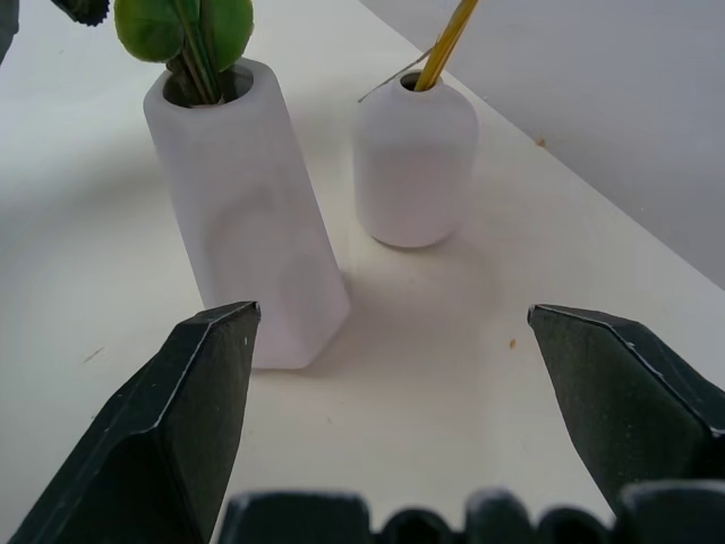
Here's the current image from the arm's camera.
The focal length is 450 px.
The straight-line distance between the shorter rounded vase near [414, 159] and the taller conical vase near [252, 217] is 11cm.
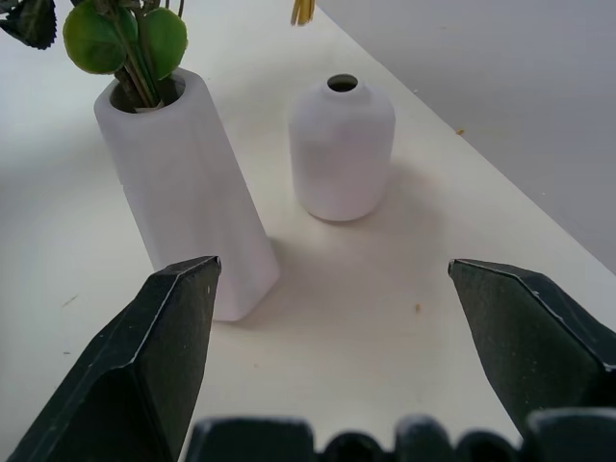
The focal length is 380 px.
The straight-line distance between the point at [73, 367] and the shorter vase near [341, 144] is 20cm.
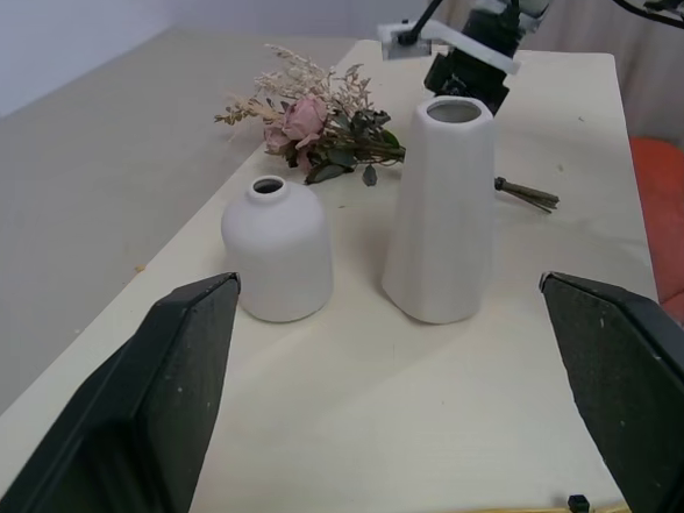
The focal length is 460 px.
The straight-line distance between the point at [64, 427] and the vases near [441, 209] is 23cm.
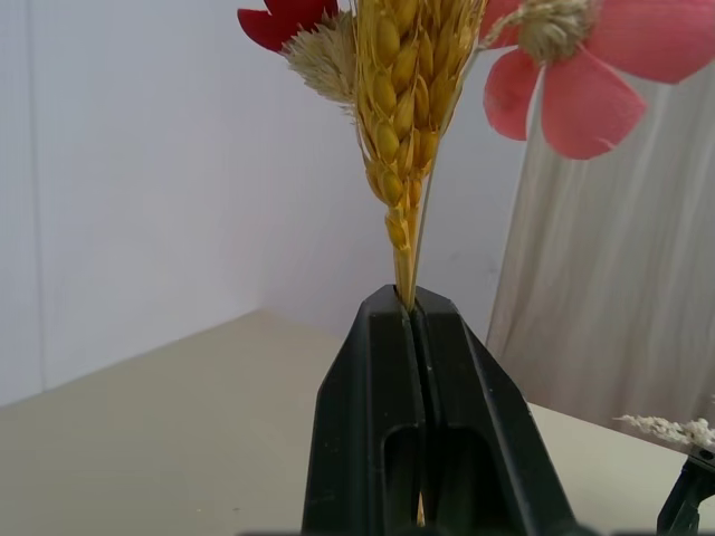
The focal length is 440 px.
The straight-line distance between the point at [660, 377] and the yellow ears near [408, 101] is 121cm.
